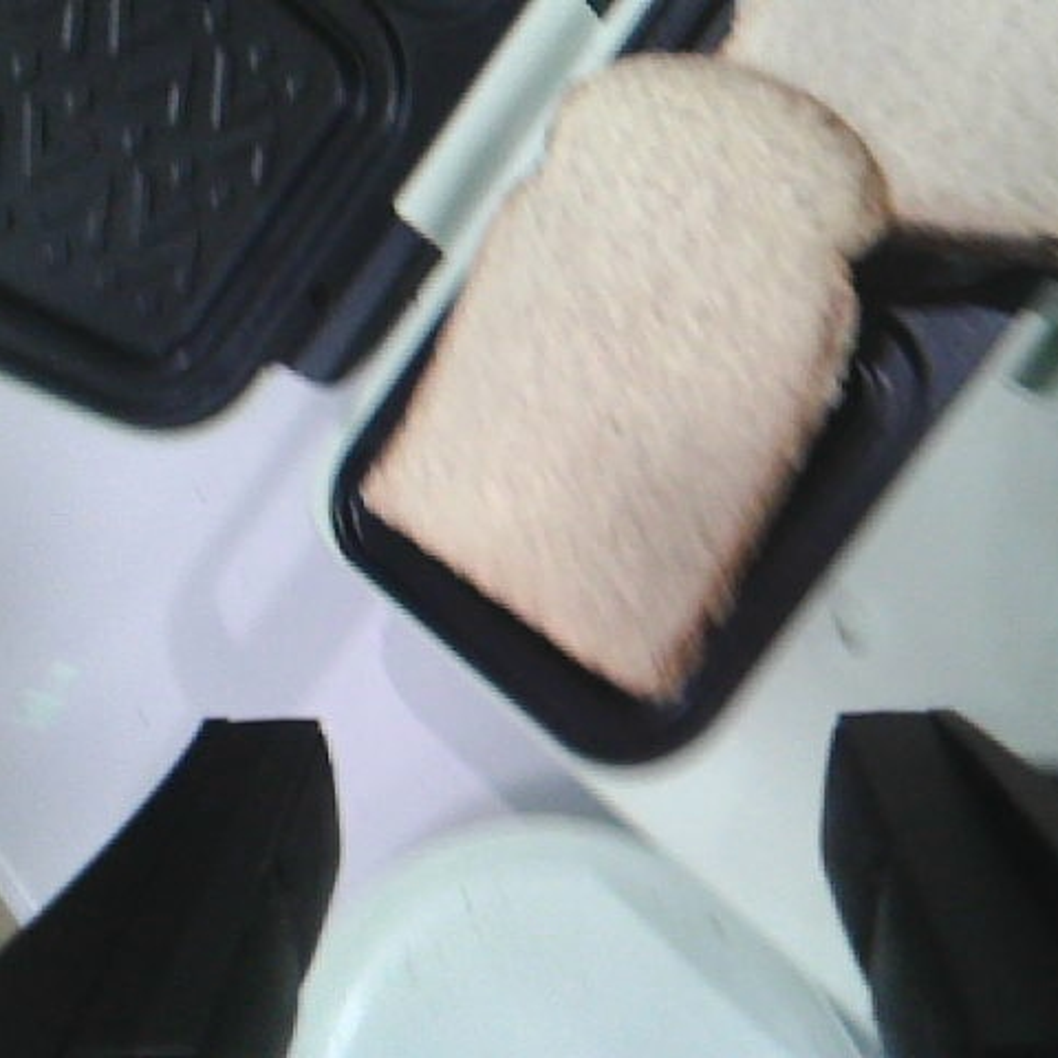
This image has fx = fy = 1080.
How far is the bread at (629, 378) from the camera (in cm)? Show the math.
True size ≈ 13.8 cm
Opposite edges: (510, 609), (780, 86)
Size in pixels = √((780 - 510)² + (609 - 86)²) = 589 px
Depth = focal length · true size / size in pixels = 1080 · 13.8 / 589 = 25.3 cm
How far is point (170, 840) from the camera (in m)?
0.09
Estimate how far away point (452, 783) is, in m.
0.33
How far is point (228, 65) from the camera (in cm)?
26.1
